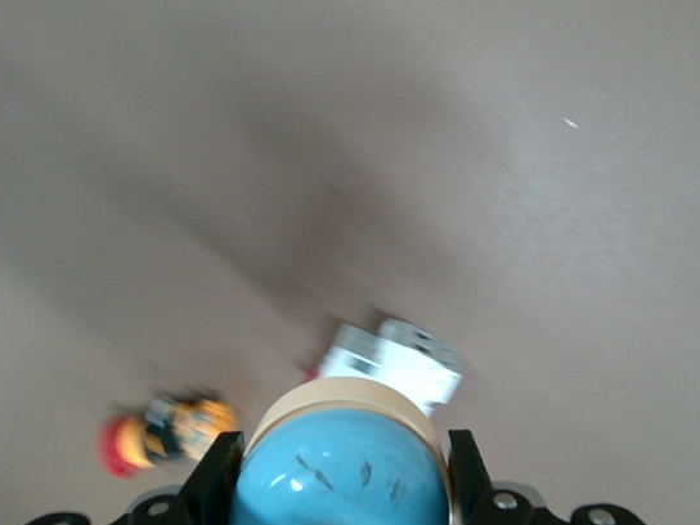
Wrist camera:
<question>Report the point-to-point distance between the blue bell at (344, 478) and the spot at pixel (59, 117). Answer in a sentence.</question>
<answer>It comes to 28.5 cm.</answer>
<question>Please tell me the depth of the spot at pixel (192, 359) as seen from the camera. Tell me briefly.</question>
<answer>33.0 cm, roughly.</answer>
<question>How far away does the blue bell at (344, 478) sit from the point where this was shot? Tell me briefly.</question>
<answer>Approximately 11.7 cm.</answer>
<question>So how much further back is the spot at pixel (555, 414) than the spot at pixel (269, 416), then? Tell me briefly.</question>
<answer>15.7 cm, approximately.</answer>
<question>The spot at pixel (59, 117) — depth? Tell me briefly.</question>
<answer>30.2 cm from the camera.</answer>
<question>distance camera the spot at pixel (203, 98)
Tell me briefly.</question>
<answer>Somewhere near 28.5 cm.</answer>
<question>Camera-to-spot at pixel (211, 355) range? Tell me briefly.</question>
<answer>Looks like 32.7 cm.</answer>
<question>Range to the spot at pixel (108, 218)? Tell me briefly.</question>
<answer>Estimated at 31.4 cm.</answer>
